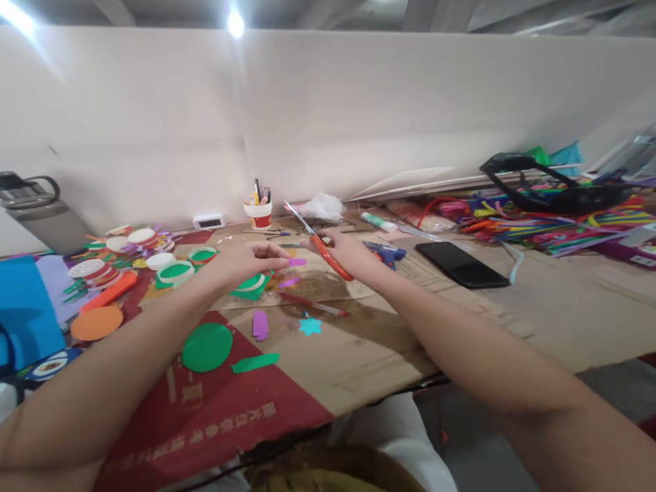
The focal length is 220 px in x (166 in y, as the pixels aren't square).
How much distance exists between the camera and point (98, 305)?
11.98 inches

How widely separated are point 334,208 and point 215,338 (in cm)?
45.7

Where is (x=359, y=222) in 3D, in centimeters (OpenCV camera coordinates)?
(8.4, -8.9, 64.0)

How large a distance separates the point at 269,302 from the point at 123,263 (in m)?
0.362

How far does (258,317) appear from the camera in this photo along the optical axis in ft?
1.051

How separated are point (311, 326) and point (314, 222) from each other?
0.365m

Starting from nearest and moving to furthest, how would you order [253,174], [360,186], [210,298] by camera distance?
[210,298] → [253,174] → [360,186]

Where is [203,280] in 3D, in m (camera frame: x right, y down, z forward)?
(-0.136, 0.050, 0.219)

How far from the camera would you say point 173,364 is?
0.247 metres

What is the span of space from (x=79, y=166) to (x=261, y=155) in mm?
390

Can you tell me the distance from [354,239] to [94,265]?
0.470 metres

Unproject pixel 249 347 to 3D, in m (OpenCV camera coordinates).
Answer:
(-0.105, 0.182, 0.279)

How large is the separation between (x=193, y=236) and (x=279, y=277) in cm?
32.6

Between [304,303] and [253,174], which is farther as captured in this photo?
[253,174]

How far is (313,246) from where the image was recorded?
12.75 inches

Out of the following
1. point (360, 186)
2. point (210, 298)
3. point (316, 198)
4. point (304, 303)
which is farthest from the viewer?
point (360, 186)

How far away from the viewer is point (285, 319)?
1.060 ft

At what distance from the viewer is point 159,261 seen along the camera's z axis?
39.0 cm

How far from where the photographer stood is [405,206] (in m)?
0.709

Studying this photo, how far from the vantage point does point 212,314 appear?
1.039ft

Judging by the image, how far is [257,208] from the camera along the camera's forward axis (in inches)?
20.32

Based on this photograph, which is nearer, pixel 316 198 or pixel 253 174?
pixel 253 174
